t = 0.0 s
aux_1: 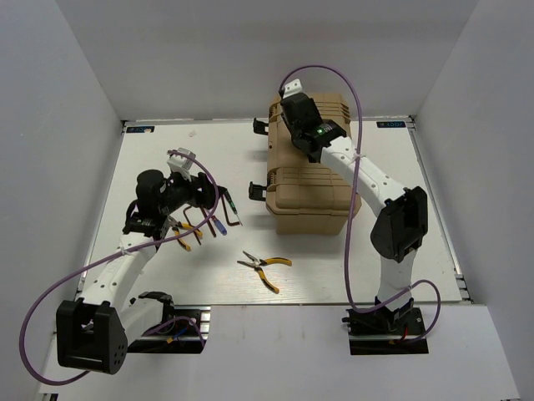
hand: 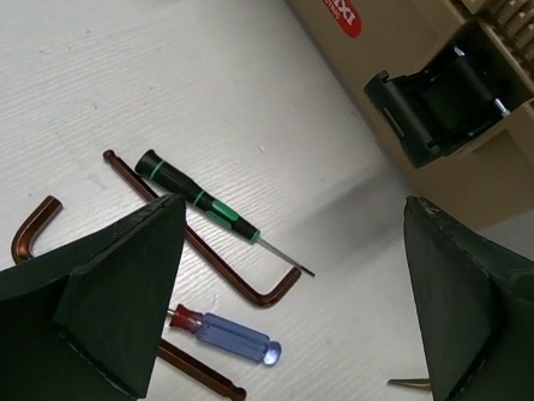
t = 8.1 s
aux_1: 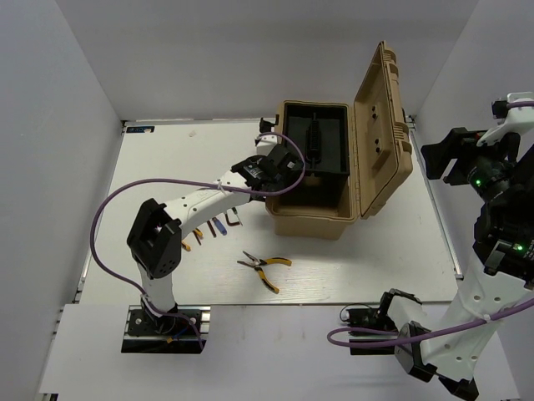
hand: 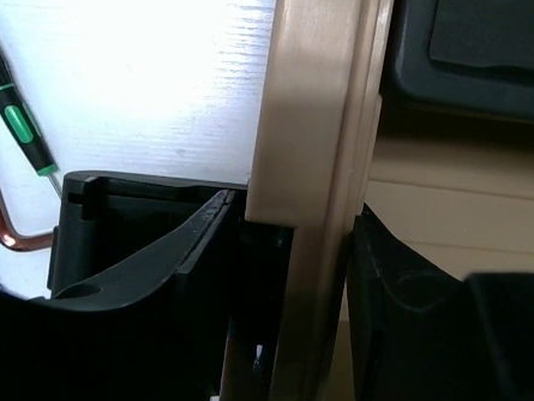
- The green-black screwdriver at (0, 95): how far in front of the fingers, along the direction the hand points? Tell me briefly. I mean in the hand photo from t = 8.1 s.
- It's 96 mm.
